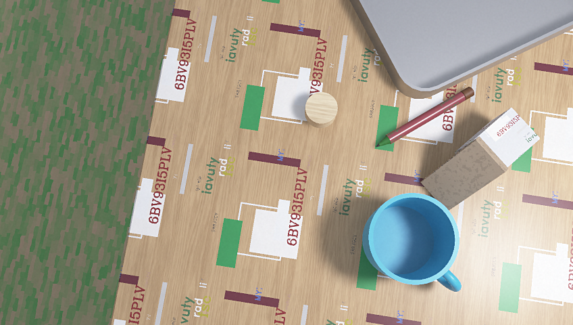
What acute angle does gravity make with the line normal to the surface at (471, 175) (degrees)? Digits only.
51
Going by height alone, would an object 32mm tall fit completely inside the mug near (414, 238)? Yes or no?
yes
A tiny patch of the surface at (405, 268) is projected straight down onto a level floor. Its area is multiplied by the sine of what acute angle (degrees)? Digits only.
90
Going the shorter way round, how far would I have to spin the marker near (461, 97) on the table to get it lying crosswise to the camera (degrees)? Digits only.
30
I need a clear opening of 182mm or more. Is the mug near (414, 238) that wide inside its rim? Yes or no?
no
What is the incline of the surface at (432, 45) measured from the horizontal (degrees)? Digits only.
0
